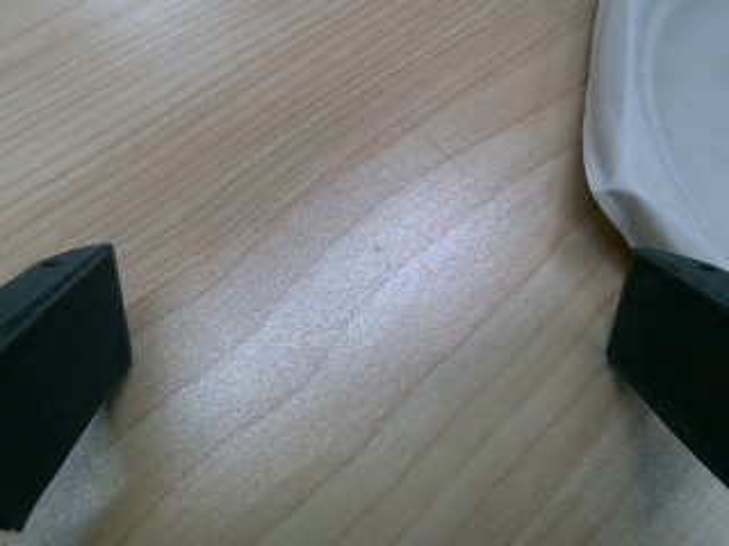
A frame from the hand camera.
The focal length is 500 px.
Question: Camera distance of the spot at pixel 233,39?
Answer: The camera is 12.9 cm from the spot at pixel 233,39.

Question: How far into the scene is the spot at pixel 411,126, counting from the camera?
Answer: 12.2 cm or so.

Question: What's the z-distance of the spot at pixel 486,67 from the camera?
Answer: That's 13.1 cm.

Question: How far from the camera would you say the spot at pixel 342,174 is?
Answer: Looks like 11.5 cm.

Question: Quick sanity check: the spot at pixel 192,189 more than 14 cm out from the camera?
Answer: No.

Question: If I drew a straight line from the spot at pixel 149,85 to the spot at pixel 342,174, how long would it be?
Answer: 5.5 cm or so.

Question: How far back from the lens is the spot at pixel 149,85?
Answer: Close to 12.1 cm.

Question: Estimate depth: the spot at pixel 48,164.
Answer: I'd say 11.1 cm.

